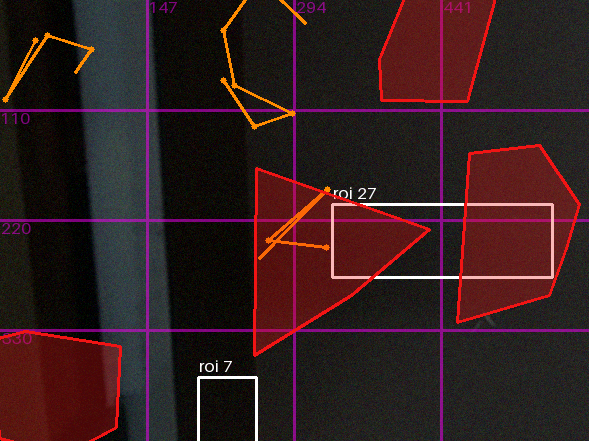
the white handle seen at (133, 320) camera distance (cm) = 15.4
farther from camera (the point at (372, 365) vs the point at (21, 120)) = point at (372, 365)
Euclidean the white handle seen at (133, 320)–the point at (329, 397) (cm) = 19.0
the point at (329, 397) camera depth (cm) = 33.3
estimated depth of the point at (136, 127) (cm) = 14.4
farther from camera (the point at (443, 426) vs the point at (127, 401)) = point at (443, 426)
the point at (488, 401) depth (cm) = 31.6
